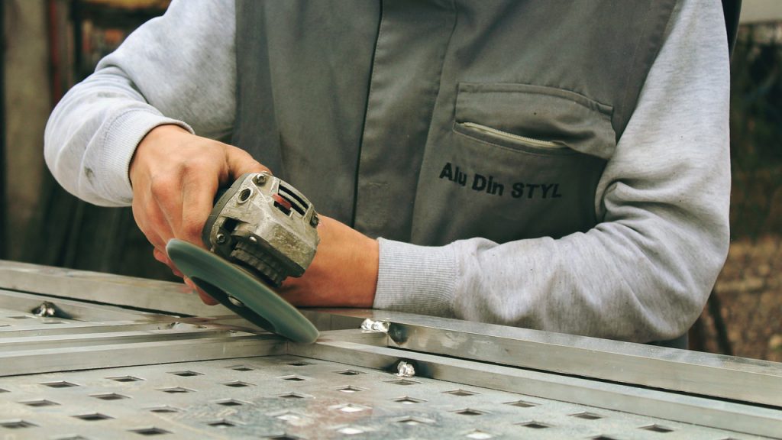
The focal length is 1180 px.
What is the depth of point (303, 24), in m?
1.134
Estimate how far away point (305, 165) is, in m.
1.141
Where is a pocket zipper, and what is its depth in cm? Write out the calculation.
Position in the image: (513, 136)
Edges: (460, 124), (566, 147)
Size in the image = sqrt((566 - 460)**2 + (147 - 124)**2) = 108 px
Actual size ~ 9.6 cm
Distance from the camera = focal length * actual size / size in the image = 1180 * 9.6 / 108 = 104.9 cm
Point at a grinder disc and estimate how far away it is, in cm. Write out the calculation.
Position in the image: (240, 292)
Edges: (166, 245), (315, 339)
Size in the image = sqrt((315 - 166)**2 + (339 - 245)**2) = 176 px
Actual size ~ 11.5 cm
Distance from the camera = focal length * actual size / size in the image = 1180 * 11.5 / 176 = 77.1 cm
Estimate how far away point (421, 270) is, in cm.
95.6
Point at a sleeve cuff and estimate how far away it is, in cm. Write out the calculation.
Position in the image: (126, 149)
Edges: (105, 192), (147, 111)
Size in the image = sqrt((147 - 105)**2 + (192 - 111)**2) = 91 px
Actual size ~ 7.9 cm
Distance from the camera = focal length * actual size / size in the image = 1180 * 7.9 / 91 = 102.4 cm
